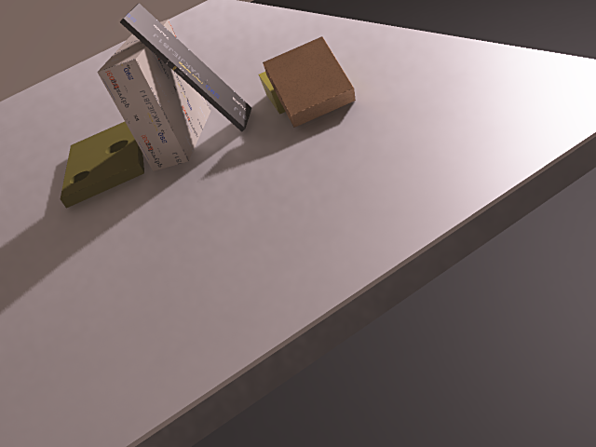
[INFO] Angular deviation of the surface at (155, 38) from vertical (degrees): 26
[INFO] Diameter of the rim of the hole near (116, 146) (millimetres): 29
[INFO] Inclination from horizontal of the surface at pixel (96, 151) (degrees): 0
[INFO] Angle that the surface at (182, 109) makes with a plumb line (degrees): 0
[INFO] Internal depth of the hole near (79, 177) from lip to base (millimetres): 7
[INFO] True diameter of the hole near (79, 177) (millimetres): 24
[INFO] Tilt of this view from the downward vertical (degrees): 57
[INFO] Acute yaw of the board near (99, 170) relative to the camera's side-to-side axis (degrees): 74
